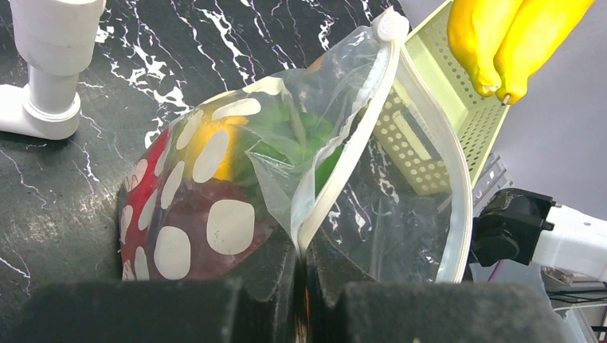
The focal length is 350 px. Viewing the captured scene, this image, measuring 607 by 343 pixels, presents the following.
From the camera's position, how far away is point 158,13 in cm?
36.0

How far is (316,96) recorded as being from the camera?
0.169 m

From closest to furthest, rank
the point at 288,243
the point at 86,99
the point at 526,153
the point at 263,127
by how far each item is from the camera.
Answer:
the point at 288,243 < the point at 263,127 < the point at 86,99 < the point at 526,153

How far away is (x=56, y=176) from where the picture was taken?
26.9 centimetres

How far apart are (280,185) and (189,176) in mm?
68

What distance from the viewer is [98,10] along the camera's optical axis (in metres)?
0.158

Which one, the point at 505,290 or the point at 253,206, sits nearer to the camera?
the point at 505,290

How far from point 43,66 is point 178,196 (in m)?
0.095

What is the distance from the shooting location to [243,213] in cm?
14.7

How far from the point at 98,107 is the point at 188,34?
0.420 feet

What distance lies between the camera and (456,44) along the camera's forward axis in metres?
0.205

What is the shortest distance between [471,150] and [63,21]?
525mm

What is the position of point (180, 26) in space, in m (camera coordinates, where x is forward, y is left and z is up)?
(0.370, 0.131, 0.154)

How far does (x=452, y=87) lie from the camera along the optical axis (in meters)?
0.659

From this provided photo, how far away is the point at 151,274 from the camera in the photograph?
193mm

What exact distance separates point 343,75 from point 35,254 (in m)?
0.252

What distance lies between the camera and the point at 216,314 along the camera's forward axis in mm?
32

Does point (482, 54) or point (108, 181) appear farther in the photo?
point (108, 181)

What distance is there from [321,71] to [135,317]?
170mm

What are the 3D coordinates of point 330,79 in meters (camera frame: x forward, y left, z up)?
(0.177, -0.014, 0.047)

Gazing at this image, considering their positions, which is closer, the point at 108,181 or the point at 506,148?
the point at 108,181

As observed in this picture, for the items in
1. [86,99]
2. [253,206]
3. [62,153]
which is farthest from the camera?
[86,99]

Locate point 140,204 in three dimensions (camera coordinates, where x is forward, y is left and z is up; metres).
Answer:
(0.235, 0.112, -0.022)
